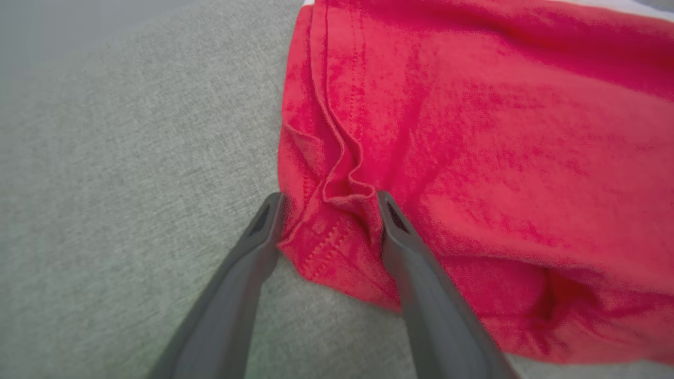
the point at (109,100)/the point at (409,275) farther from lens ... The point at (109,100)
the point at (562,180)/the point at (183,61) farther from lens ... The point at (183,61)
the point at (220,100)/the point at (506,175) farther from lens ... The point at (220,100)
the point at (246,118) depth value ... 4.7 inches
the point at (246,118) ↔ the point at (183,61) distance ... 2.2 inches
